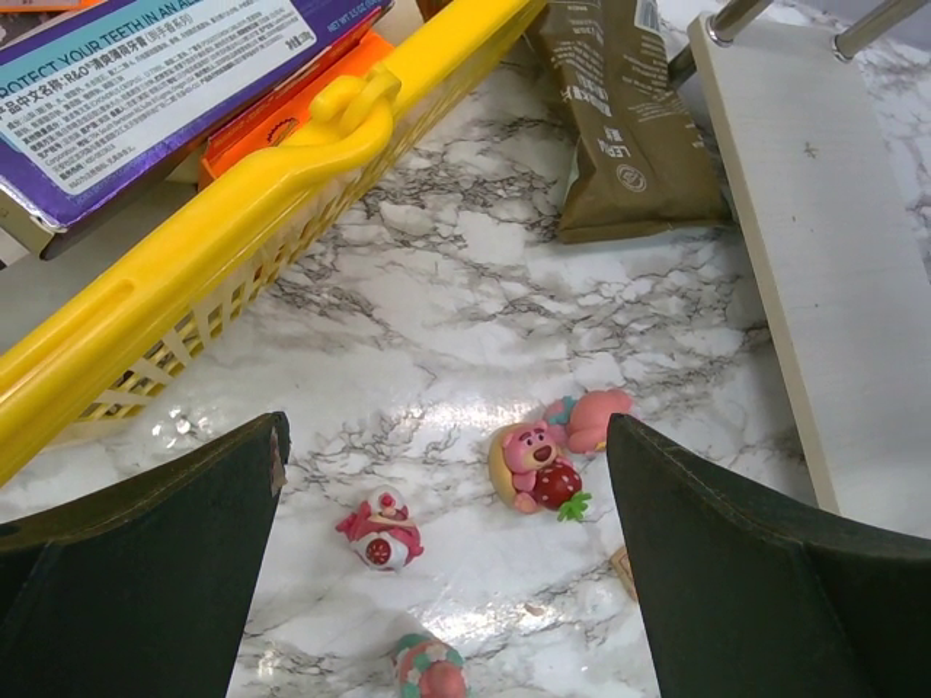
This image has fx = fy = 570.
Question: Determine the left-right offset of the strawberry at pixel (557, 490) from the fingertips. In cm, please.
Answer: 6.1 centimeters right

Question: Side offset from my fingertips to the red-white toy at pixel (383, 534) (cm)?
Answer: 4.0 centimeters left

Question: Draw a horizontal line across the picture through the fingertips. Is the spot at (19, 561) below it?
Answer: yes

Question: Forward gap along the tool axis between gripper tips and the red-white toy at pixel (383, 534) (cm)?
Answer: approximately 4.2 centimeters

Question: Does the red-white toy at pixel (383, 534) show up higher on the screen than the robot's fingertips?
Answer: no

